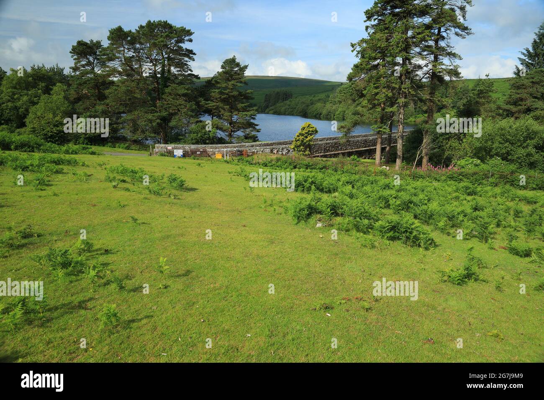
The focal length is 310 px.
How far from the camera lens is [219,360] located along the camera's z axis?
213 inches

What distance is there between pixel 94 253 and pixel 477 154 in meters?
31.6

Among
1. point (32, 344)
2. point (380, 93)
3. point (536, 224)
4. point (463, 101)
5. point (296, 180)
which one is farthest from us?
point (463, 101)

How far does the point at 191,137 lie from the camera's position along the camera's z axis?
121 ft

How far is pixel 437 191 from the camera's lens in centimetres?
1848

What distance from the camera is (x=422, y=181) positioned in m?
21.9

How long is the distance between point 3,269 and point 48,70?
61.3 metres

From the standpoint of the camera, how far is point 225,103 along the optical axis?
43125 millimetres

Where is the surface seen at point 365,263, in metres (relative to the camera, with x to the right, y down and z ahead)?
(2.91, 2.00, 9.70)

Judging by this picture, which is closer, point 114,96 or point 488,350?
point 488,350

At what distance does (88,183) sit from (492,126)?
31209mm

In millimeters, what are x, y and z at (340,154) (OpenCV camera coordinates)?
(8810, -5864, 39719)

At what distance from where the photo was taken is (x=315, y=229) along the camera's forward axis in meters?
12.6

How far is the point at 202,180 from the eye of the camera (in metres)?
20.2

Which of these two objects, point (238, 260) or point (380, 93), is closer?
point (238, 260)

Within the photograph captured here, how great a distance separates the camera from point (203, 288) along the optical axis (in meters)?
7.66

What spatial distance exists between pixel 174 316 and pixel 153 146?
107 feet

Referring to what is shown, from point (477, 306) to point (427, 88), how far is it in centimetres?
2539

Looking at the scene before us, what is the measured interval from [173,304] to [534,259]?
11.4m

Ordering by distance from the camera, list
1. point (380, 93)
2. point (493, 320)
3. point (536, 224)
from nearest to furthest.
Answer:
point (493, 320) → point (536, 224) → point (380, 93)

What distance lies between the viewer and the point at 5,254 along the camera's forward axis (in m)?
8.06

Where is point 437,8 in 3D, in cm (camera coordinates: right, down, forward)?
(1369, -1576, 2561)
